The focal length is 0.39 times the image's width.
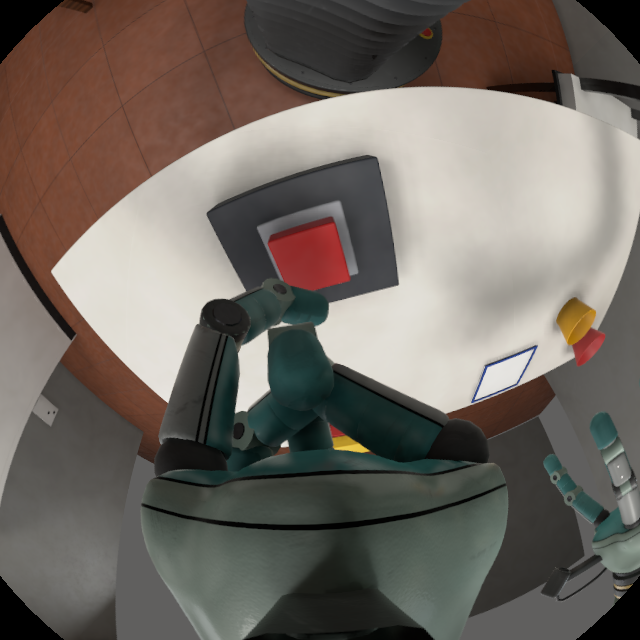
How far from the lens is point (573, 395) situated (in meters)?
1.106

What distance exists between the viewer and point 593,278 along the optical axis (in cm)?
26.1

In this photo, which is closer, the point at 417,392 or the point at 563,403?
the point at 417,392

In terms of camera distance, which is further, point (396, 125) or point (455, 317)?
point (455, 317)

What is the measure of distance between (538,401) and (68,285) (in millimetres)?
4477

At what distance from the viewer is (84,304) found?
0.826 ft

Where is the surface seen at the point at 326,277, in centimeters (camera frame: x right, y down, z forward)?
(0.5, -3.4, 19.3)

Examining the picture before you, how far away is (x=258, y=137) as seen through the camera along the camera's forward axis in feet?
0.532

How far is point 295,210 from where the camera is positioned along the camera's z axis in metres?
0.181

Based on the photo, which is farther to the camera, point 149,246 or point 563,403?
point 563,403

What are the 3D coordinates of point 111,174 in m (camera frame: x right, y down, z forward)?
(-0.911, -0.635, 0.668)

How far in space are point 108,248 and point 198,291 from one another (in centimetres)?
13.2

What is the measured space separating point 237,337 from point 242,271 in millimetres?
151

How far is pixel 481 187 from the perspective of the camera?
190 mm

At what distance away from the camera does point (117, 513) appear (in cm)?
140.6

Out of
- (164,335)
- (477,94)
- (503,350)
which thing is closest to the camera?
(477,94)

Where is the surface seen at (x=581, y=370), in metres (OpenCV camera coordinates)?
(1.874, 0.362, 1.024)

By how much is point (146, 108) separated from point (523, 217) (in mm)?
1192

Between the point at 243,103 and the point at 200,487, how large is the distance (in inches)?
39.58

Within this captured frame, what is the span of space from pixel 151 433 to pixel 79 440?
99.8cm

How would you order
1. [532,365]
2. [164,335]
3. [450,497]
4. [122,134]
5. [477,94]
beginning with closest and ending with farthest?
[450,497] → [477,94] → [164,335] → [532,365] → [122,134]

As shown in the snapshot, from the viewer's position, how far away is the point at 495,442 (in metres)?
3.116

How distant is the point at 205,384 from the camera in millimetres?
58
